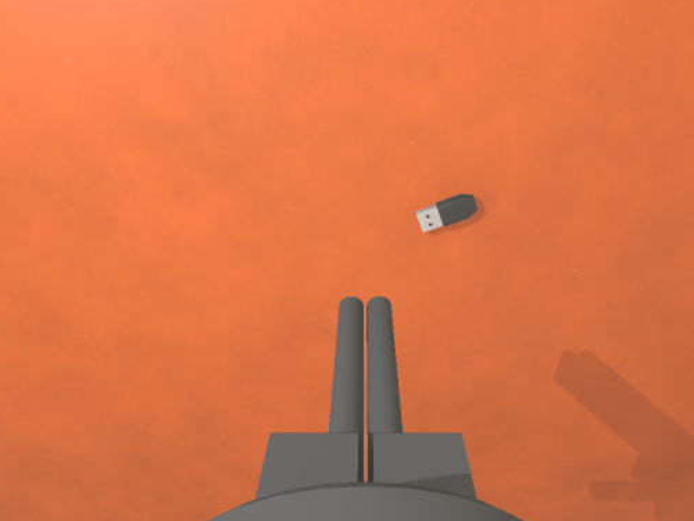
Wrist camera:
**Question:** whats closer to the camera the surface at (120,127) or the surface at (565,286)
**Answer:** The surface at (120,127)

**Question:** Need the farther of the plug at (447,211) and the surface at (311,336) from the camera.
**Answer:** The surface at (311,336)

**Question:** Is it the surface at (24,57) or the surface at (669,325) that's closer to the camera?
**Answer:** The surface at (24,57)

